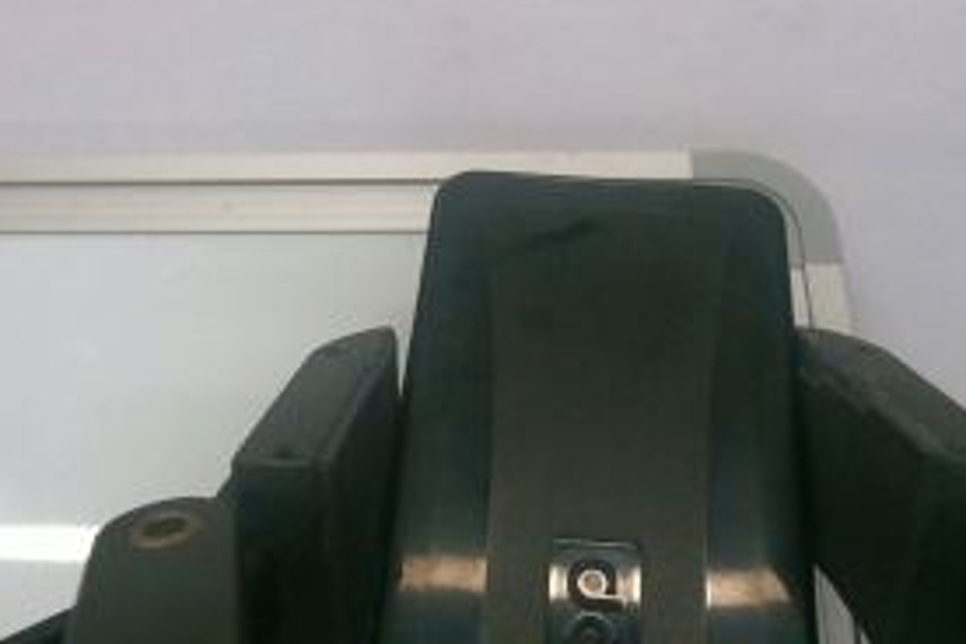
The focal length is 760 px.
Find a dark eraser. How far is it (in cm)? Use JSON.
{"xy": [603, 554], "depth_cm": 8.2}
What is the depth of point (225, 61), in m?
0.175
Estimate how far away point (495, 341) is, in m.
0.094
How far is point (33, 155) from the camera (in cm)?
16.3
